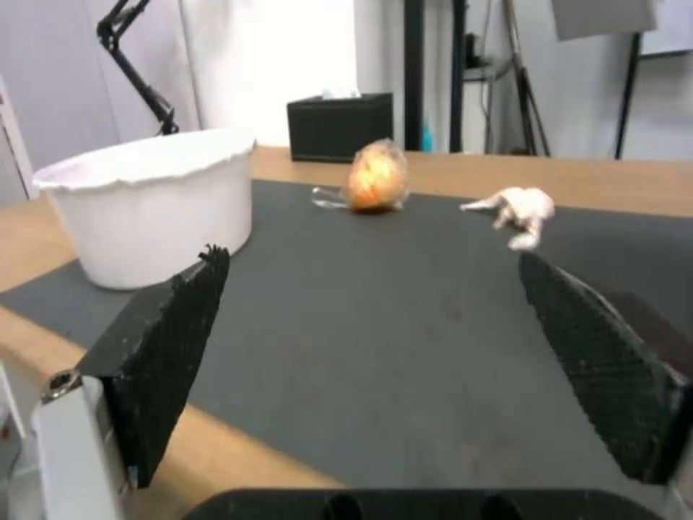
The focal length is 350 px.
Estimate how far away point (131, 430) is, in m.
0.073
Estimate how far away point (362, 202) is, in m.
0.475
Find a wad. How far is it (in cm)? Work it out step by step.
Pixel: (519, 210)
Opposite edges: (496, 228), (530, 187)
Apparent span = √((530 - 496)² + (228 - 187)²) = 53 px
Actual span ≈ 6.8 cm
Distance = focal length · actual span / apparent span = 350 · 6.8 / 53 = 44.9 cm
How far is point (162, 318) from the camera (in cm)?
8.6
